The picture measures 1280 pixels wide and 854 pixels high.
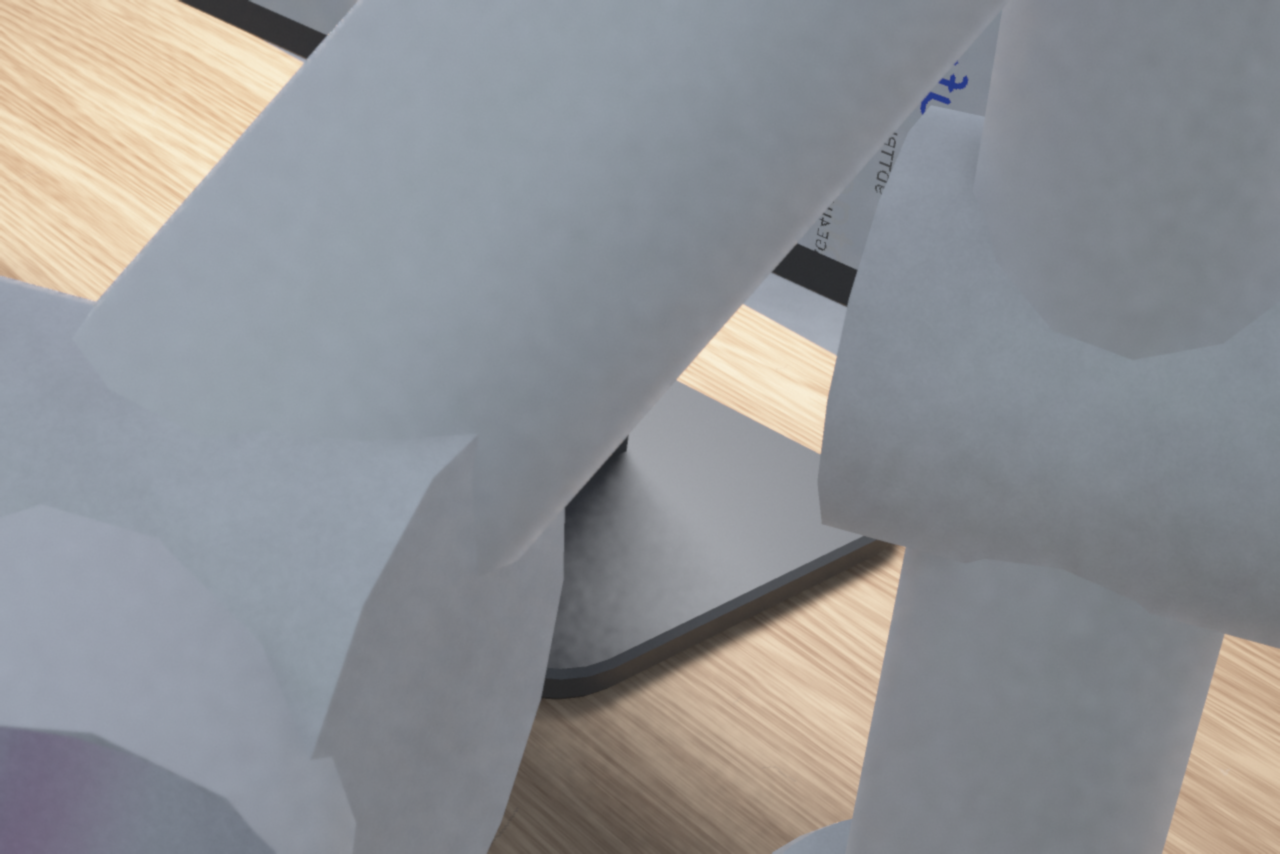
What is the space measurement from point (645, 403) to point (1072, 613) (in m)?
0.131

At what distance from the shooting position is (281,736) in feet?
0.690

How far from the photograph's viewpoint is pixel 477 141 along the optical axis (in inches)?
9.11

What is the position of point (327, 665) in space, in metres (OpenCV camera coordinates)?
(-0.033, 0.025, 0.216)

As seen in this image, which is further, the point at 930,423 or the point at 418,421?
the point at 930,423

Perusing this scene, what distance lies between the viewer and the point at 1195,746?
57.3 centimetres

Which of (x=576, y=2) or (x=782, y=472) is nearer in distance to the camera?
(x=576, y=2)

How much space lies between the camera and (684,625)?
58.1cm

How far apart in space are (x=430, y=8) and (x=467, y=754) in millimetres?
94

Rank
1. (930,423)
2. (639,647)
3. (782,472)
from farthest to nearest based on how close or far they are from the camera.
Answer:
1. (782,472)
2. (639,647)
3. (930,423)

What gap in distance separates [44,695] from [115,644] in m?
0.011

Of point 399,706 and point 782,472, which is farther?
point 782,472

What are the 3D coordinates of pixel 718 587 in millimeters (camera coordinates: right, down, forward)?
(23, 46, 600)

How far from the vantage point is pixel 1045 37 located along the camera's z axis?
313mm

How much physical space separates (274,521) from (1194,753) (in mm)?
403

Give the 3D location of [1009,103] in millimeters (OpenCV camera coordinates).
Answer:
(58, -51, 328)

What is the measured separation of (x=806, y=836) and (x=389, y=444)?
0.835ft

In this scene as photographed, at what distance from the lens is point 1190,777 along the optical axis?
0.559 m

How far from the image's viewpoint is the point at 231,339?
0.768 feet

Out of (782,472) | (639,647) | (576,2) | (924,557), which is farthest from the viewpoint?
(782,472)

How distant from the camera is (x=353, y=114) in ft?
0.776

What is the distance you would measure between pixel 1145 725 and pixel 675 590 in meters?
0.238

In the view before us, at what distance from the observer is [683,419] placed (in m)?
0.693
